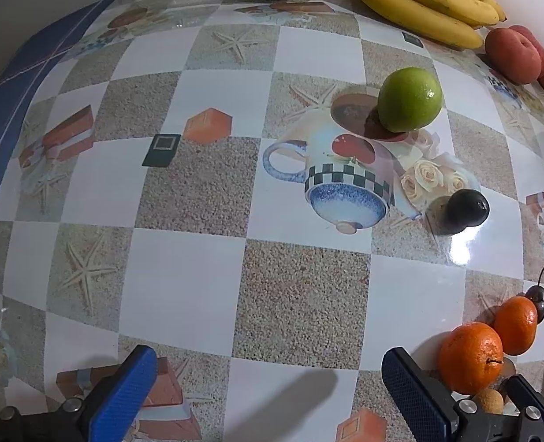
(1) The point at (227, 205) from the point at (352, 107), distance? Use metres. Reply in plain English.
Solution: About 0.106 meters.
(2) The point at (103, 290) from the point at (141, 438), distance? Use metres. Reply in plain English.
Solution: About 0.093 meters.
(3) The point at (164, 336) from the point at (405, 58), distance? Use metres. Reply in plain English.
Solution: About 0.273 meters.
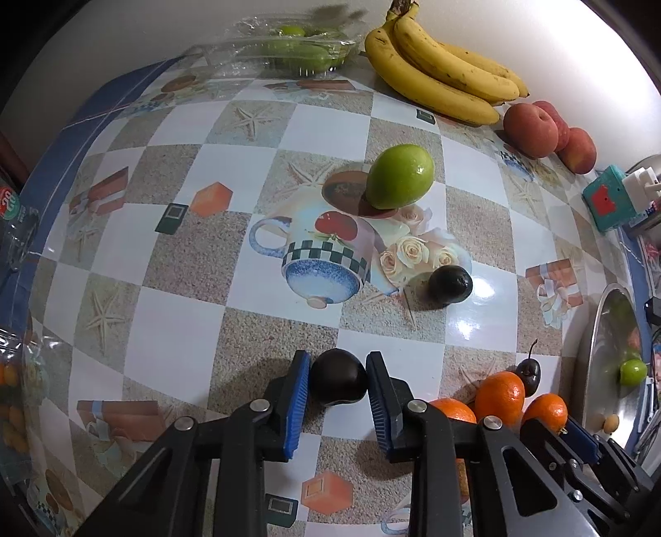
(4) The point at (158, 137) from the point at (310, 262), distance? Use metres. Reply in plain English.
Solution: About 0.200 meters.
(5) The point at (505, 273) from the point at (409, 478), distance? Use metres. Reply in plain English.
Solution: About 0.161 meters.
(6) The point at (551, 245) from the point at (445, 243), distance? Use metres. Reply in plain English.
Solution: About 0.136 meters.
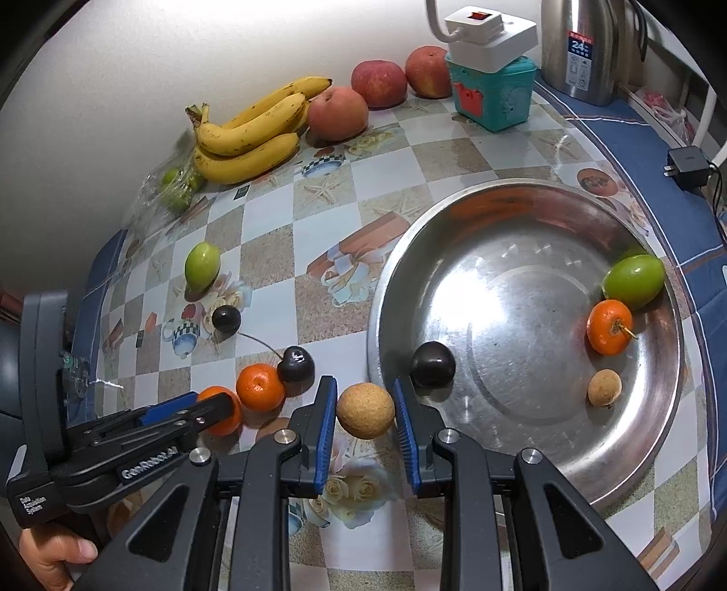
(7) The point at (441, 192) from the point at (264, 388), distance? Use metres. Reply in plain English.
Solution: About 0.216 meters.
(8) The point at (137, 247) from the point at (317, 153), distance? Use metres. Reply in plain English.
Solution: About 0.385 meters.
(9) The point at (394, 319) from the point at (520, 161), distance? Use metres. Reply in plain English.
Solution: About 0.208 meters.
